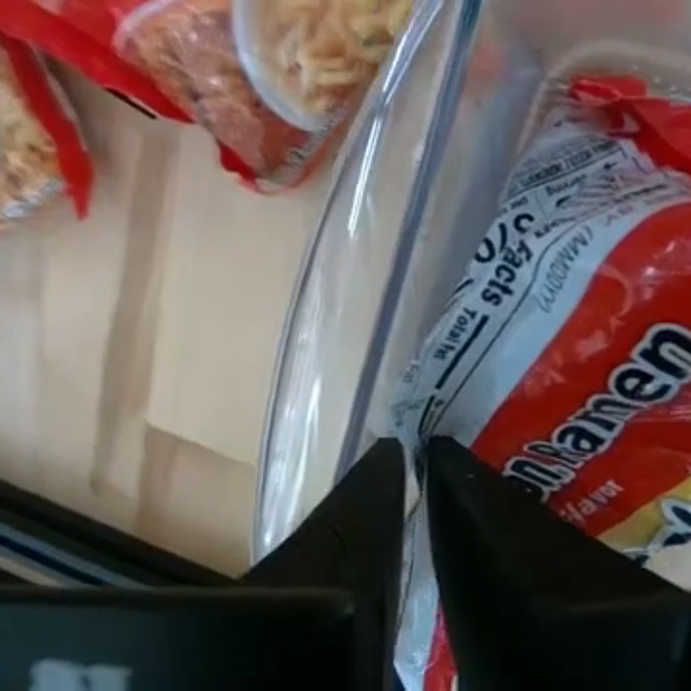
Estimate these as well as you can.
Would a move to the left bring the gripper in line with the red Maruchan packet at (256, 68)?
Yep
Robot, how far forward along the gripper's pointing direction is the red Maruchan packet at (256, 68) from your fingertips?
Around 6 cm
